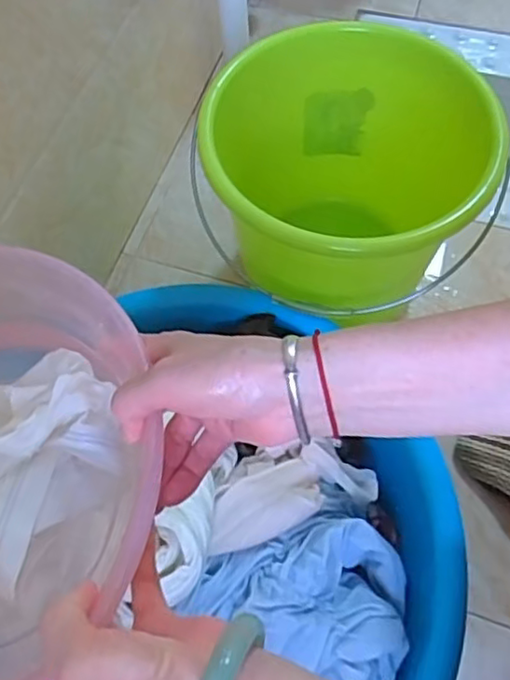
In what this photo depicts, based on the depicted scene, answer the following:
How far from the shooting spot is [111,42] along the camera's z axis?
69.7 centimetres

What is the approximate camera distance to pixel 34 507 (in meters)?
0.421

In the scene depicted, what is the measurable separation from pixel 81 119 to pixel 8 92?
14.0 centimetres

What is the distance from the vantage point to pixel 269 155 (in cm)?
86.8

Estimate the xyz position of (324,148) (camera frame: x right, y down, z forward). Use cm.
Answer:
(9.9, -27.1, 85.1)

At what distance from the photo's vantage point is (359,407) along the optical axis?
0.321 metres

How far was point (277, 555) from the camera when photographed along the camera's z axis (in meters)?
0.584

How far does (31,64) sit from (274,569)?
51.1 cm

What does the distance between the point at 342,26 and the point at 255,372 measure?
54.4 centimetres

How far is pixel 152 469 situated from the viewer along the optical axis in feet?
1.157

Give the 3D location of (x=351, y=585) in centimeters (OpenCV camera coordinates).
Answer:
(8.7, 21.5, 61.6)

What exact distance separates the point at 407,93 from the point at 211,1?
0.371 m

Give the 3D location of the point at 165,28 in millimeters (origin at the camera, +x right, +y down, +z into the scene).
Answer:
(-128, -445, 828)

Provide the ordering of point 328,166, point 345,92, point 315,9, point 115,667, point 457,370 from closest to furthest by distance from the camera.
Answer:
point 115,667
point 457,370
point 345,92
point 328,166
point 315,9

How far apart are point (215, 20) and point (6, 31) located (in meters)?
0.513

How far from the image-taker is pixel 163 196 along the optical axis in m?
0.958

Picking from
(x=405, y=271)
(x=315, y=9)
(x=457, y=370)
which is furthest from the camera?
(x=315, y=9)

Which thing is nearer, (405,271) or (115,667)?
(115,667)

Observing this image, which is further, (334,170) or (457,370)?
(334,170)

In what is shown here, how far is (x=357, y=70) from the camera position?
720 millimetres

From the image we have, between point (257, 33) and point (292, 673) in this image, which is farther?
point (257, 33)

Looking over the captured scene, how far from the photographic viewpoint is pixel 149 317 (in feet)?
2.262

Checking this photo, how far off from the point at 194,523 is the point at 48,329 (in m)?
0.207
